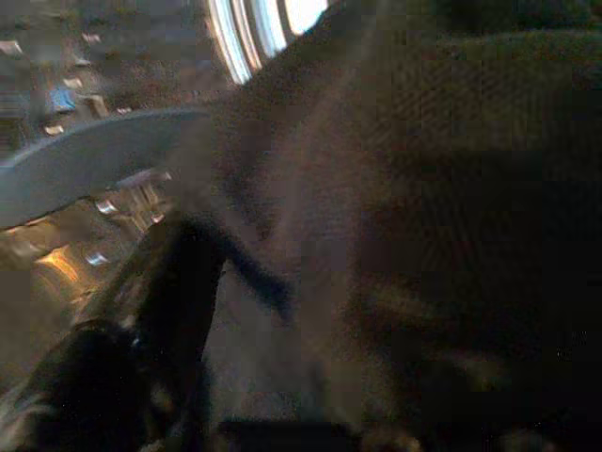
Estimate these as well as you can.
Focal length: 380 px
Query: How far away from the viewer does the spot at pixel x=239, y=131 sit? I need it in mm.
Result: 68 mm
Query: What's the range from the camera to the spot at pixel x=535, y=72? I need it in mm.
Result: 54 mm
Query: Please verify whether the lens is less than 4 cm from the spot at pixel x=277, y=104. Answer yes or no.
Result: no
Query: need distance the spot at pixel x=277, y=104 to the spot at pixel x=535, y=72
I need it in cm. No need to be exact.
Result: 4 cm
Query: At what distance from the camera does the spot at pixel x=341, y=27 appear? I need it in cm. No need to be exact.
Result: 7 cm
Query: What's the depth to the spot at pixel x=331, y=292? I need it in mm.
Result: 63 mm
